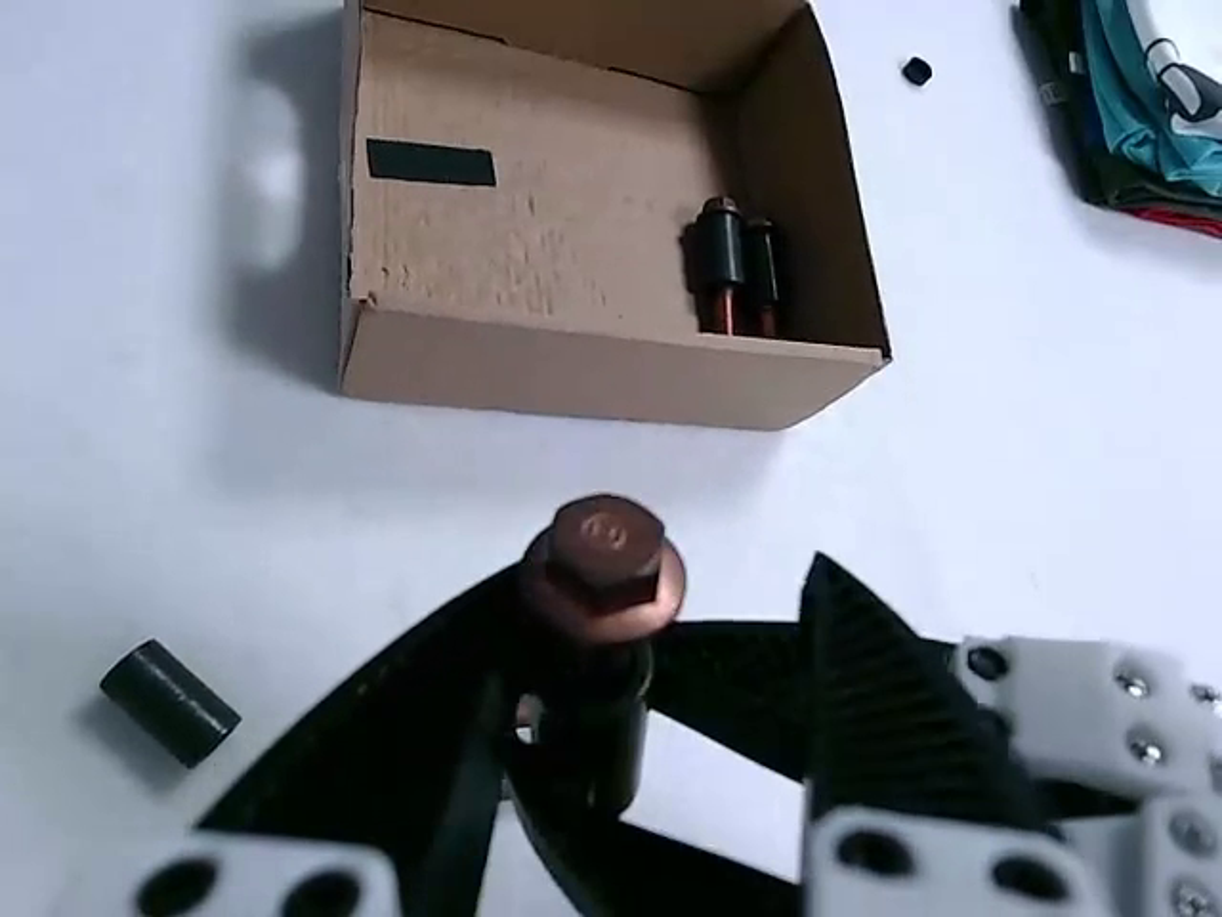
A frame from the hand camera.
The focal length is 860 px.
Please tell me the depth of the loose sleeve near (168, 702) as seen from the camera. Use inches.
9.1 in
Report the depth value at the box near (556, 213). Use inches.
14.4 in
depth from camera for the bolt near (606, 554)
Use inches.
4.3 in
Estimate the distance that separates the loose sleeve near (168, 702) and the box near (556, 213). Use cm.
23.6 cm
